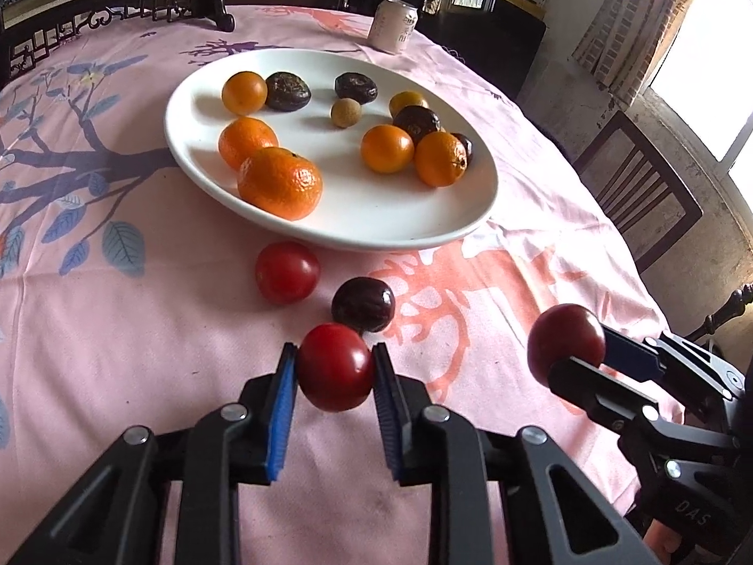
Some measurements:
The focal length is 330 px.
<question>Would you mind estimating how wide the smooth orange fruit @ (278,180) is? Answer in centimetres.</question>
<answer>4.4</answer>
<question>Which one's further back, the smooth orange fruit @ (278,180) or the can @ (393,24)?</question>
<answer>can</answer>
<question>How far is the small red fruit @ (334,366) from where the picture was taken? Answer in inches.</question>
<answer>4.3</answer>
